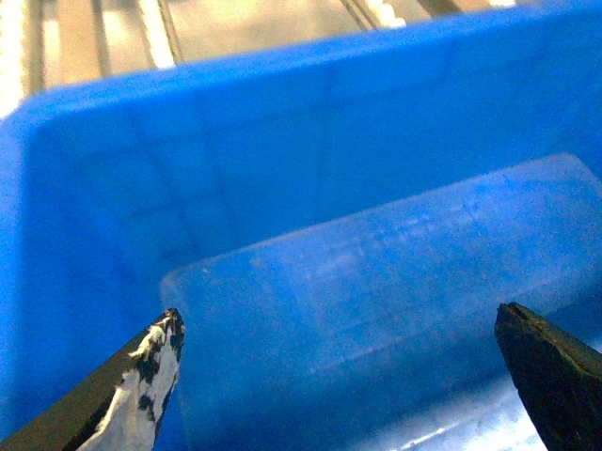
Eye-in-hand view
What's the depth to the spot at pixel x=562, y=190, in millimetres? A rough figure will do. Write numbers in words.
Three hundred fifty-three millimetres

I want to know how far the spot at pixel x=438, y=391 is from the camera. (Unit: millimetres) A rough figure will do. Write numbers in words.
Two hundred sixty-eight millimetres

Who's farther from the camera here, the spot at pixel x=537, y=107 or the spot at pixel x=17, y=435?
The spot at pixel x=537, y=107

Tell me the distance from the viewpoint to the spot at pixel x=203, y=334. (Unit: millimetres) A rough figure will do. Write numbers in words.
Two hundred seventy-three millimetres

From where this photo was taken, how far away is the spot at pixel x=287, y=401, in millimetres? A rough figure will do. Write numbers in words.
Two hundred fifty-nine millimetres

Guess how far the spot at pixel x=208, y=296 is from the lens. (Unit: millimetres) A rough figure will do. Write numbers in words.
Two hundred eighty-four millimetres

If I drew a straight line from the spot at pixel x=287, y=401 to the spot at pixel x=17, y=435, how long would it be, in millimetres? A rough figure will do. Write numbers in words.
Two hundred fifteen millimetres

